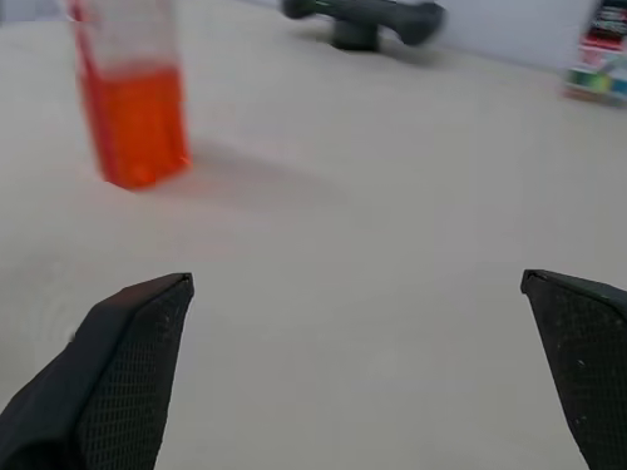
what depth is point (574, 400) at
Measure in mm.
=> About 85 mm.
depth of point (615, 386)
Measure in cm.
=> Roughly 7.4 cm from the viewpoint.
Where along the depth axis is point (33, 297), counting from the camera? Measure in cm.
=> Around 24.1 cm.
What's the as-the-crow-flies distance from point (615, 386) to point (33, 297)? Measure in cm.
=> Straight line: 24.8 cm.
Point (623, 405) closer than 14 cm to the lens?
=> Yes.
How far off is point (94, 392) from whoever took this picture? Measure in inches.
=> I'd say 2.4 in.
